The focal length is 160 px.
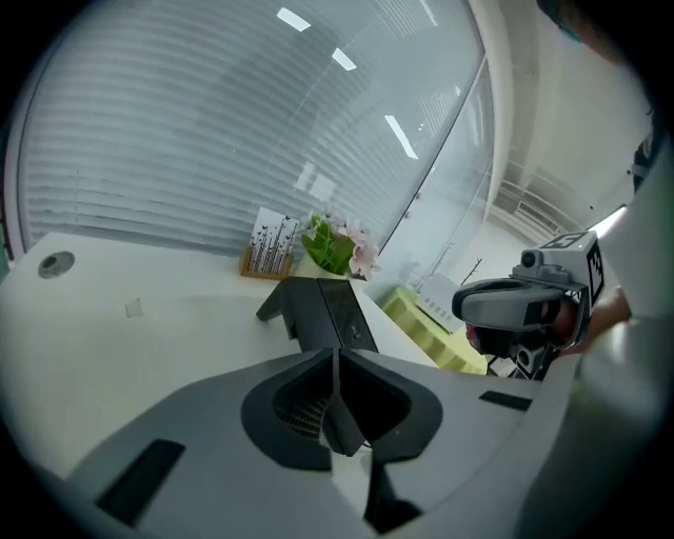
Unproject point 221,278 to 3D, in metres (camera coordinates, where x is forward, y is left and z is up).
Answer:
(0.236, 0.197, -0.013)

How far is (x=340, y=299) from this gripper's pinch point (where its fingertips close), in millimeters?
97

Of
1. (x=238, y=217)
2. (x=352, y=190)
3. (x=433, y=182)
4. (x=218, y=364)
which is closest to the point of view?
(x=218, y=364)

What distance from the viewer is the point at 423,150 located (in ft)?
1.556

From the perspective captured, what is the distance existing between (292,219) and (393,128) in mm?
412

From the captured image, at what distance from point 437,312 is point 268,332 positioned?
0.893 m

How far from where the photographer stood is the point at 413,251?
2.941 ft

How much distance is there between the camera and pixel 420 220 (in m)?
0.739

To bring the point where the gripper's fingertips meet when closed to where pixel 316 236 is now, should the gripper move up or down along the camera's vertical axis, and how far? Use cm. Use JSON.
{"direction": "up", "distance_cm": 12.2}

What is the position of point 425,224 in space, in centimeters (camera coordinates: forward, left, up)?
(80.3, -49.2, 25.7)

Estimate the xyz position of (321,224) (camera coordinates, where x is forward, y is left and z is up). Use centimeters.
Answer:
(30.3, 3.1, 9.0)

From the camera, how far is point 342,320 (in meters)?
0.187

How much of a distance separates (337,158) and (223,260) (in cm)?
34.9

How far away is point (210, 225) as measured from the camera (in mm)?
266

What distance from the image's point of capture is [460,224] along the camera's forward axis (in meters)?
1.327

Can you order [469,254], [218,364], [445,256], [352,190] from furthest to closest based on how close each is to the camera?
[469,254]
[445,256]
[352,190]
[218,364]

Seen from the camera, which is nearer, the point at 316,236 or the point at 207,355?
the point at 207,355

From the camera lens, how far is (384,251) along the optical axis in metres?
0.689

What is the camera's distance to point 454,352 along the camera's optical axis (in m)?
0.596

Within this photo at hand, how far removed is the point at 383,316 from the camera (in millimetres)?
454

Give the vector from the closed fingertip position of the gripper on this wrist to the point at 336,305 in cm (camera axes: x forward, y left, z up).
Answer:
(8.4, 1.0, 1.0)

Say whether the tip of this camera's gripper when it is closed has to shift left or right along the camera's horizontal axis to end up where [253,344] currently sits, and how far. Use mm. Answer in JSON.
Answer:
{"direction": "left", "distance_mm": 112}

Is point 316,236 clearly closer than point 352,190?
Yes

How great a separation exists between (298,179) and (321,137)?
4.33 inches

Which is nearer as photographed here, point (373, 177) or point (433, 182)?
point (373, 177)

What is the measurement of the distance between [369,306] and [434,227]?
792 mm

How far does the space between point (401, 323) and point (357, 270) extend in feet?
2.131
